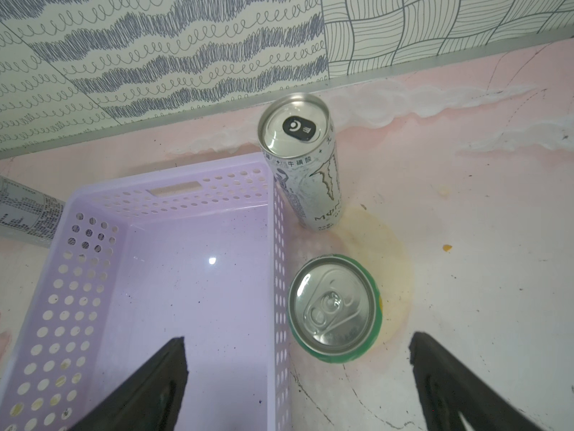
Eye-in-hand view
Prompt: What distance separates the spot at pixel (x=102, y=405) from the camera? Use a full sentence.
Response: The camera sees the spot at pixel (x=102, y=405) at a depth of 6.7 centimetres.

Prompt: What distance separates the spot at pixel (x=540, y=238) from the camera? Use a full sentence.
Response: The camera sees the spot at pixel (x=540, y=238) at a depth of 22.9 centimetres.

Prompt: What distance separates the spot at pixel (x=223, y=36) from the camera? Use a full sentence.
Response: The camera sees the spot at pixel (x=223, y=36) at a depth of 33.9 centimetres.

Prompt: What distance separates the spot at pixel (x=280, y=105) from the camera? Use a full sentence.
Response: The camera sees the spot at pixel (x=280, y=105) at a depth of 17.9 centimetres.

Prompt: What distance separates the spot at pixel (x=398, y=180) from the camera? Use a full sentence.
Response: The camera sees the spot at pixel (x=398, y=180) at a depth of 28.8 centimetres.

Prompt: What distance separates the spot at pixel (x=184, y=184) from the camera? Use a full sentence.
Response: The camera sees the spot at pixel (x=184, y=184) at a depth of 28.6 centimetres.

